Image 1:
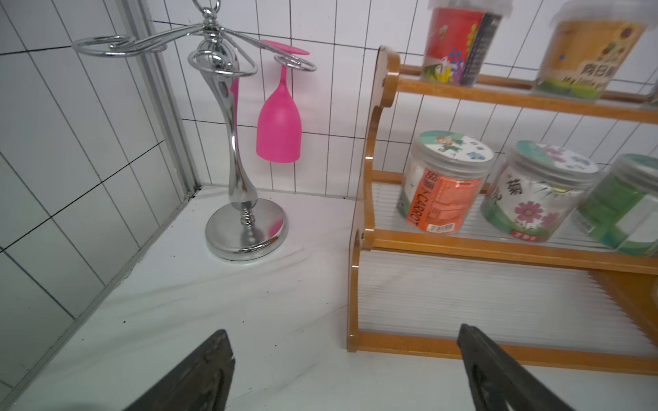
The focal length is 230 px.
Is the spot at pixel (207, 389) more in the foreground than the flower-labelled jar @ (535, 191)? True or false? True
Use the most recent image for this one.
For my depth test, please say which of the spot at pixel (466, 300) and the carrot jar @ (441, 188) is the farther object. spot at pixel (466, 300)
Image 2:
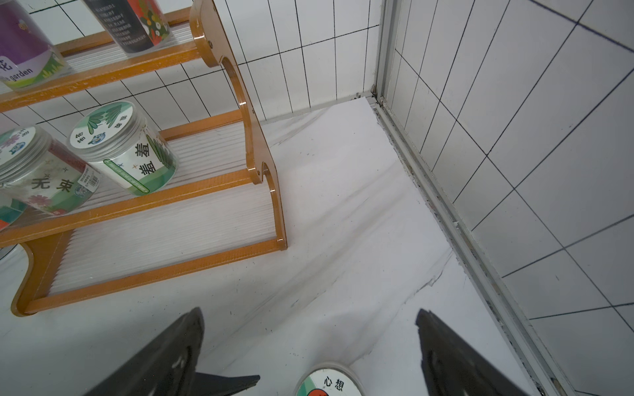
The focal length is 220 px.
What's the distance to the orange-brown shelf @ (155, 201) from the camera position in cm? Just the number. 30.0
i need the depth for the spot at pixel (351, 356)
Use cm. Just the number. 31.1
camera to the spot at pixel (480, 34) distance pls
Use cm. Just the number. 31.7
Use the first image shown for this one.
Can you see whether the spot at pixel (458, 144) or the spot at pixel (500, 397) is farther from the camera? spot at pixel (458, 144)
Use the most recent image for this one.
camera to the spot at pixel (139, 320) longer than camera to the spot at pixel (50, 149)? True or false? True
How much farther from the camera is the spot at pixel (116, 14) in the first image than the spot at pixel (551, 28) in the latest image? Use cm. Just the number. 11.8
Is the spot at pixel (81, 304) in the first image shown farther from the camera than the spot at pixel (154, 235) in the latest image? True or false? False
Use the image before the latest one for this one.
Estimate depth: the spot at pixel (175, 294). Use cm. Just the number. 33.5
